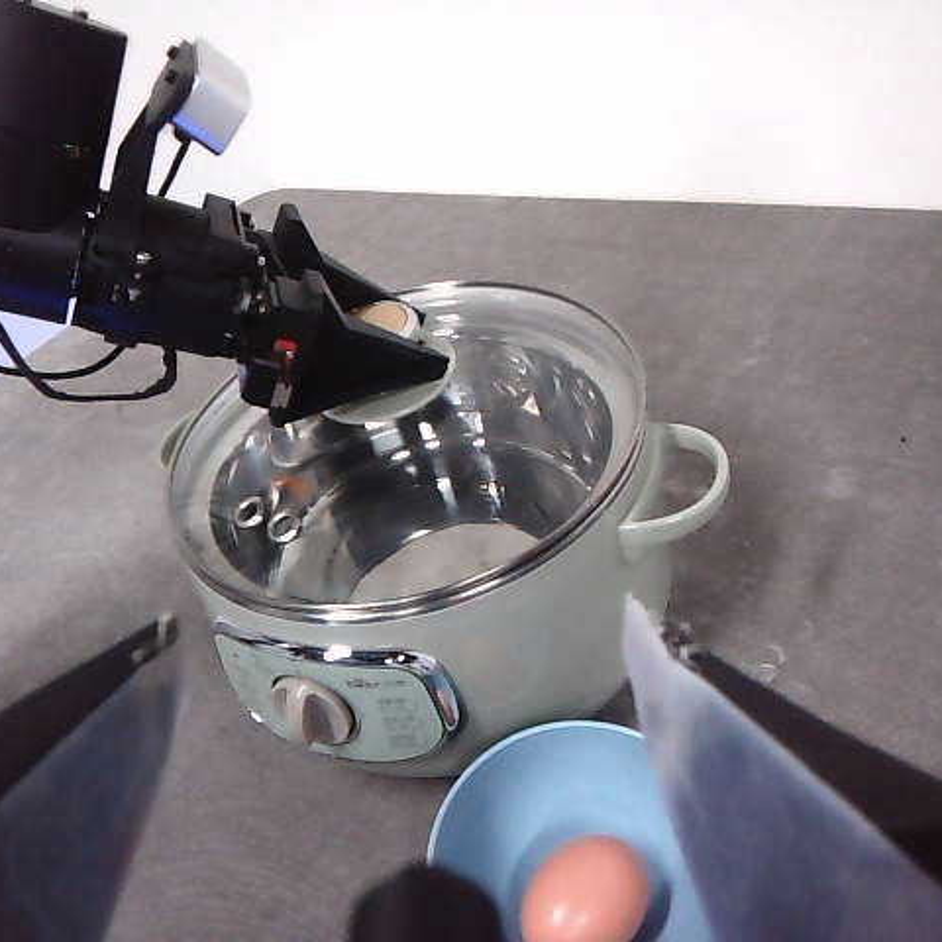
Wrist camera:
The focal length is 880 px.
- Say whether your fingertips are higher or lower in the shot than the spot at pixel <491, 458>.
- lower
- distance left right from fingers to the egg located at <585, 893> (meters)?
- right 0.068 m
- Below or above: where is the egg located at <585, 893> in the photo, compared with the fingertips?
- below
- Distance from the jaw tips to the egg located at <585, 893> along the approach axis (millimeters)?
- about 147 mm
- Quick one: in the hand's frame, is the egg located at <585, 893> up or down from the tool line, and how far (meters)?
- down 0.207 m
